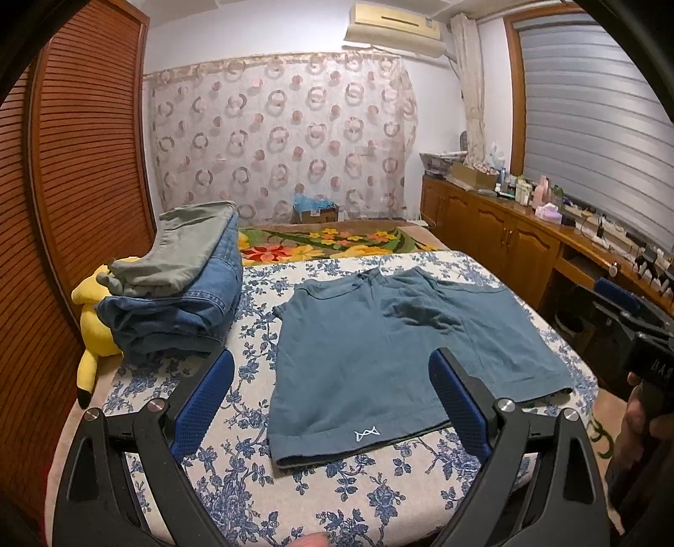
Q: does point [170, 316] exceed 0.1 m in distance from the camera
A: yes
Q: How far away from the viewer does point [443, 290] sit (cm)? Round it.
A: Maybe 41 cm.
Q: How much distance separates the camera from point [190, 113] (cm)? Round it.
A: It's roughly 154 cm from the lens.
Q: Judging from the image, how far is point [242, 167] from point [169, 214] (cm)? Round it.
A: Approximately 174 cm.
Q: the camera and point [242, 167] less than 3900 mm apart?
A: yes
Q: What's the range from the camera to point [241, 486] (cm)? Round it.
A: 16 cm, roughly.
